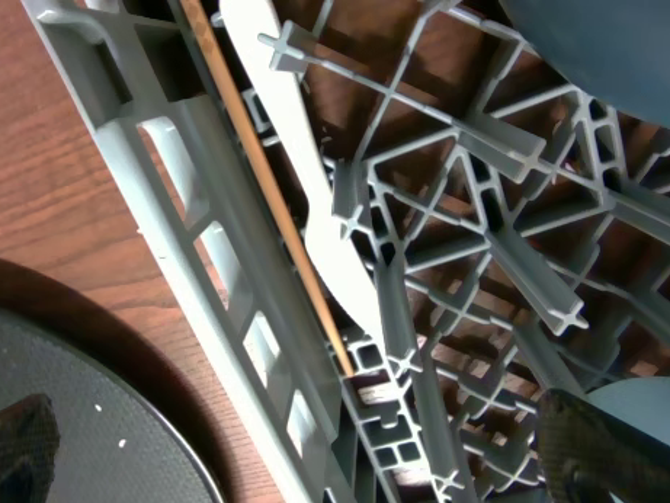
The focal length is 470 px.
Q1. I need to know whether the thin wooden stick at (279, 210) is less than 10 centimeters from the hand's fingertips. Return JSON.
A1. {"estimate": false}

